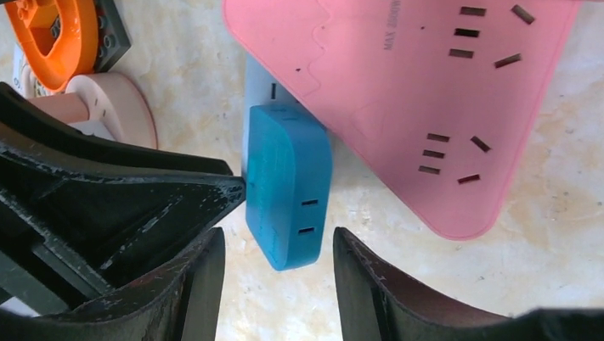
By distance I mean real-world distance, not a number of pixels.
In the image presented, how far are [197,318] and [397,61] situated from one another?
10.0 centimetres

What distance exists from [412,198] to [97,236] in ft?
0.44

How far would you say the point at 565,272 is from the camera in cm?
15.4

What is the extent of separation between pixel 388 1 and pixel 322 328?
20.9 centimetres

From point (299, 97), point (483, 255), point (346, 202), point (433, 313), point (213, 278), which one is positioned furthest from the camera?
point (346, 202)

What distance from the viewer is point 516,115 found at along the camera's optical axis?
4.74 inches

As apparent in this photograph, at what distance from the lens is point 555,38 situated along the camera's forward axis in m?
0.11

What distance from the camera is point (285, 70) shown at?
0.14 metres

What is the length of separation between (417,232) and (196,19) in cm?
18.9

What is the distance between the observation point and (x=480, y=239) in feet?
0.56

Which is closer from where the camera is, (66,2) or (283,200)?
(283,200)

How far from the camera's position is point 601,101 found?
0.439 ft

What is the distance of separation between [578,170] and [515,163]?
3.8 cm

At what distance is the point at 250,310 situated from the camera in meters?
0.29

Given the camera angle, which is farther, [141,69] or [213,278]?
[141,69]

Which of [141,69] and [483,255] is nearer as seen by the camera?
[483,255]

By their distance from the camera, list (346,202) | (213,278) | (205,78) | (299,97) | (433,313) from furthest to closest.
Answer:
(205,78) > (346,202) > (299,97) > (213,278) > (433,313)

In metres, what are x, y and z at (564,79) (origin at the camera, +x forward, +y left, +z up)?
(0.138, -0.097, 0.034)

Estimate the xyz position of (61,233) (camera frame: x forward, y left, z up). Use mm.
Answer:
(144, 98, -26)

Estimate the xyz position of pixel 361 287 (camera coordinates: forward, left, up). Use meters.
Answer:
(0.091, -0.015, -0.029)

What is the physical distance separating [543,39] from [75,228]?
183 mm

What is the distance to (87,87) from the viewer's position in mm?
288

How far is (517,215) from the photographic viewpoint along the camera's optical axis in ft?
0.52
